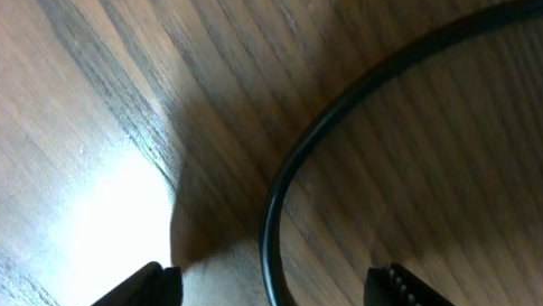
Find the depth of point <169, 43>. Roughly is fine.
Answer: That's 9 centimeters.
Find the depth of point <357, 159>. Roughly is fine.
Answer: That's 10 centimeters.
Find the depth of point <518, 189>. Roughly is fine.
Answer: That's 10 centimeters.
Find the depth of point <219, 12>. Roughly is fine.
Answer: That's 9 centimeters.
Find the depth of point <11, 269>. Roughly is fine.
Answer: That's 10 centimeters.
